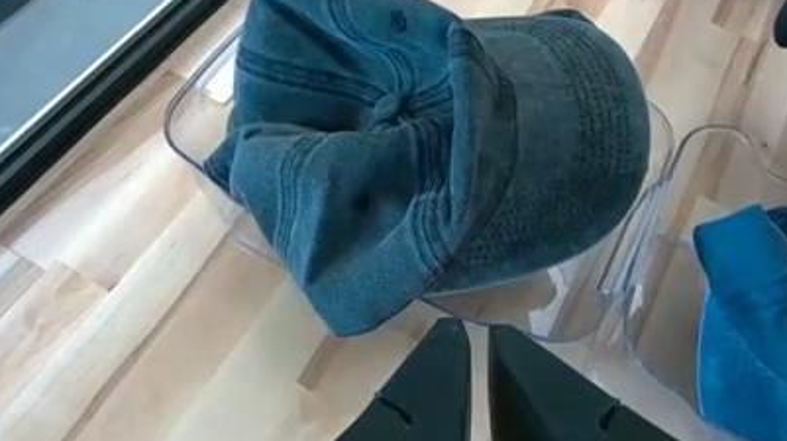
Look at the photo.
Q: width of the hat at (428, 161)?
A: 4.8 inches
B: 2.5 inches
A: A
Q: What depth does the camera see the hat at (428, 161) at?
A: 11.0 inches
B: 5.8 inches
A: A
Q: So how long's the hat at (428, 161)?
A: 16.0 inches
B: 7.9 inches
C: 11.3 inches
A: B
